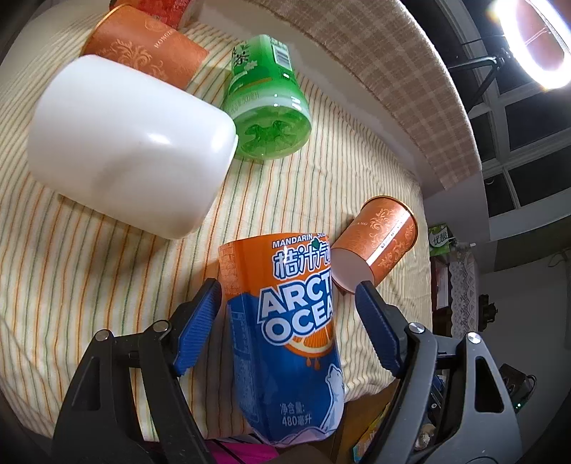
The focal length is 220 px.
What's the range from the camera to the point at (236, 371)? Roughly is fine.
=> About 0.10 meters.
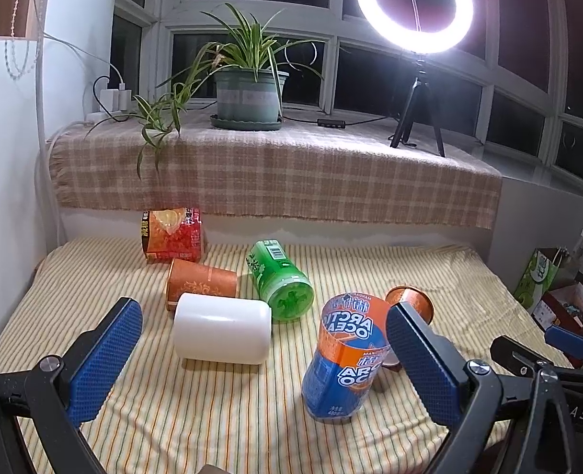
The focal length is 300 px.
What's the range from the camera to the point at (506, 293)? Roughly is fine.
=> About 0.47 meters.
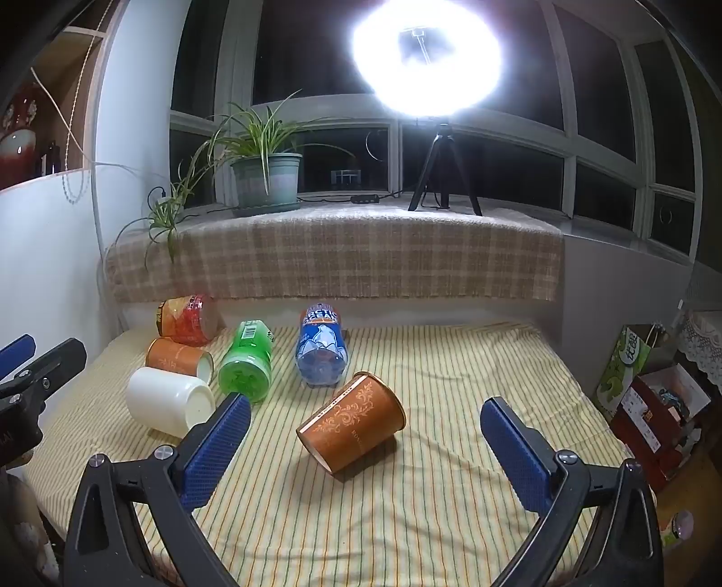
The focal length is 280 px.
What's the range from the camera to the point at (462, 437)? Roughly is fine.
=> About 0.26 meters.
